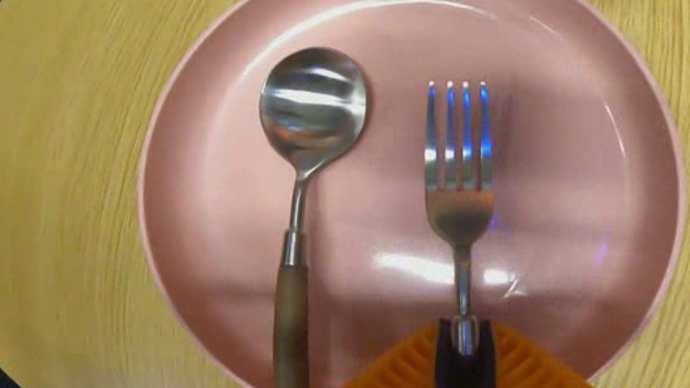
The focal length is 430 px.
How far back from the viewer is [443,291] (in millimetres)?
159

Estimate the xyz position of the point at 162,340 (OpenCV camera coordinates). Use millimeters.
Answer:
(-100, 86, 198)

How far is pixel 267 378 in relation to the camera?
154 millimetres

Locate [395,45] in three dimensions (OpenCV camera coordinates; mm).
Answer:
(19, -71, 169)

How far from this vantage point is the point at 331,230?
0.563ft

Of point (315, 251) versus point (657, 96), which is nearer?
point (657, 96)

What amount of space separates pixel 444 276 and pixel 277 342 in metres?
0.070

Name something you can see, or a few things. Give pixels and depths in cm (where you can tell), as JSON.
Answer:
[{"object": "pink plate", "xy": [574, 59], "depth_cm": 14.5}, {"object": "spoon", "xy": [309, 118], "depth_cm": 16.8}, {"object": "steel fork", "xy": [459, 170]}]

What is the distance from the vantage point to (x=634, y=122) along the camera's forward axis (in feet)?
0.436

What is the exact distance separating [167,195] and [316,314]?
82mm

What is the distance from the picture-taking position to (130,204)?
207 mm

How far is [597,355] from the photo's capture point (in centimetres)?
12.5

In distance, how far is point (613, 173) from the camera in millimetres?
140

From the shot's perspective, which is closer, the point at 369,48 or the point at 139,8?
the point at 369,48

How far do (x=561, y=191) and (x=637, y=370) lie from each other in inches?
4.10

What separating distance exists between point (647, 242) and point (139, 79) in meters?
0.259

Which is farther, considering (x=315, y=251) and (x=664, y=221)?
(x=315, y=251)

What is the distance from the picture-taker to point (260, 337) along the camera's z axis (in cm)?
16.8
